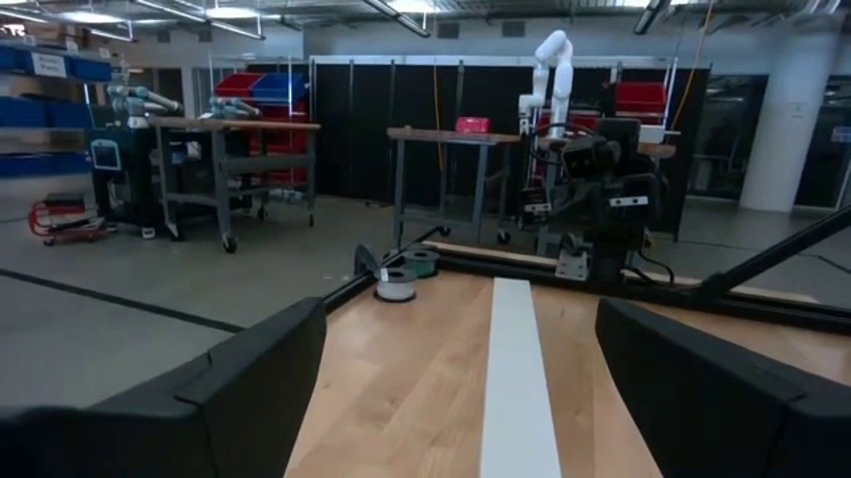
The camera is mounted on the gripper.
What distance along the pointing axis separates the jaws from the strip @ (519, 433)? Tell me briefly.
Answer: The strip @ (519, 433): 15.4 centimetres.
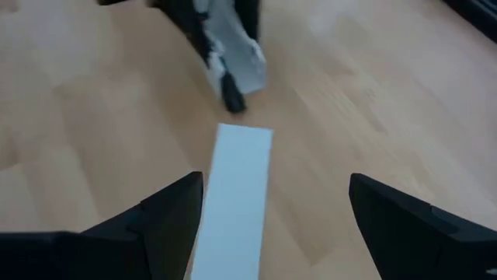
What distance along the pointing axis separates the jaws from the white strip @ (230, 232)? Tell me briefly.
Answer: The white strip @ (230, 232): 7.2 centimetres.
